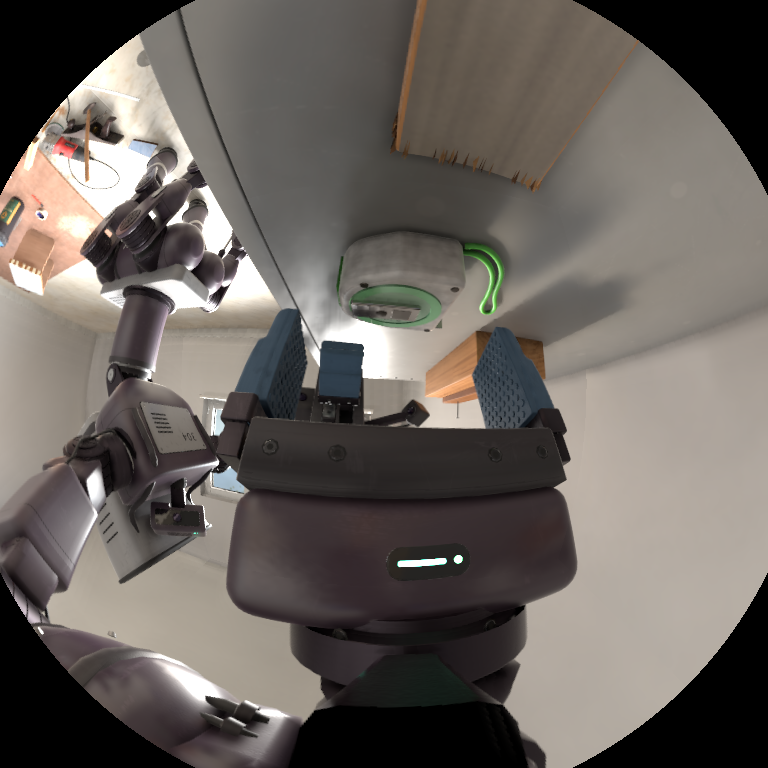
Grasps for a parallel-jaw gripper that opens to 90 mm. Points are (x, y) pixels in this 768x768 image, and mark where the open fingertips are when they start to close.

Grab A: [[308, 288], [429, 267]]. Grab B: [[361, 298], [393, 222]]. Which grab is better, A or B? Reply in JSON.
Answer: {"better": "B", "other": "finger_hits_object"}

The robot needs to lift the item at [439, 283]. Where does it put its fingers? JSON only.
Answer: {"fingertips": [[331, 277], [469, 239]]}

